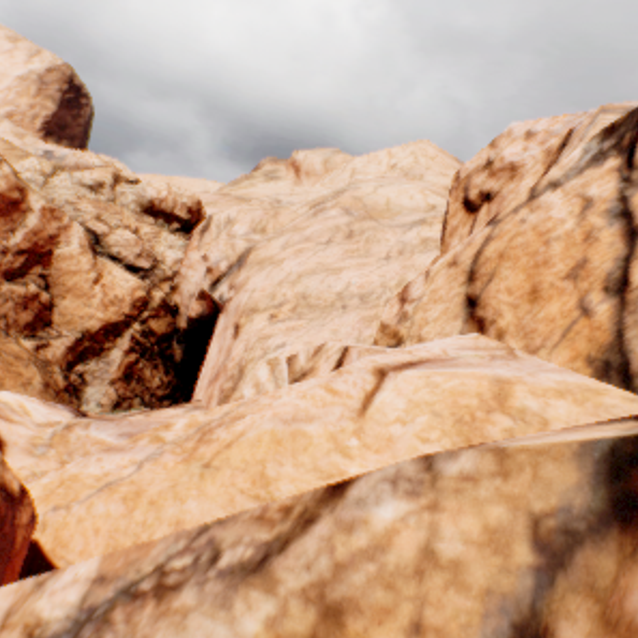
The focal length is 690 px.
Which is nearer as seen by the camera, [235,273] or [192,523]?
[192,523]

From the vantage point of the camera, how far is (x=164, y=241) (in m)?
32.1

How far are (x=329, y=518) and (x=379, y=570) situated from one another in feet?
1.57

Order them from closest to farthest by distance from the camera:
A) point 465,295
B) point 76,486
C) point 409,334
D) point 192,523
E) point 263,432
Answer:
point 192,523
point 263,432
point 76,486
point 465,295
point 409,334

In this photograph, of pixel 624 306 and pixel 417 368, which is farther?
pixel 417 368

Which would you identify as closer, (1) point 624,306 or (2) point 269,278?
(1) point 624,306

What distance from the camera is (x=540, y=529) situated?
12.8 feet

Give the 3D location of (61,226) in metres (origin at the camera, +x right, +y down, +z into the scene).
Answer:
(-9.79, -3.60, 27.13)

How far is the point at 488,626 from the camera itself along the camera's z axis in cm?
380

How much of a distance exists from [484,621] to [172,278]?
2870cm

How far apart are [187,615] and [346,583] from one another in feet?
3.62

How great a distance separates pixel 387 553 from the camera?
442 centimetres

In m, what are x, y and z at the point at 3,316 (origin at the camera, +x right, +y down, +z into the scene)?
(-11.16, -0.12, 25.47)

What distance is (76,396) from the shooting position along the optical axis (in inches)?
1091

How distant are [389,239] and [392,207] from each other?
2.36 metres

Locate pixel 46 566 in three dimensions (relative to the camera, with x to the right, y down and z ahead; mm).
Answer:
(-4194, 3828, 11188)

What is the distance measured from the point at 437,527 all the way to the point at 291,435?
23.8 ft

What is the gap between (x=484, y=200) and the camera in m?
19.8

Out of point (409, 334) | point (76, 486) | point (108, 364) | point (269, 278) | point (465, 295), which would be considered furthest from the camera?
point (108, 364)

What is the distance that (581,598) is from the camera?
11.9ft

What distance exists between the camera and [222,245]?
26.7m

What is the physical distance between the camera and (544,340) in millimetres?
12332

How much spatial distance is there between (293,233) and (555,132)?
10.1 metres
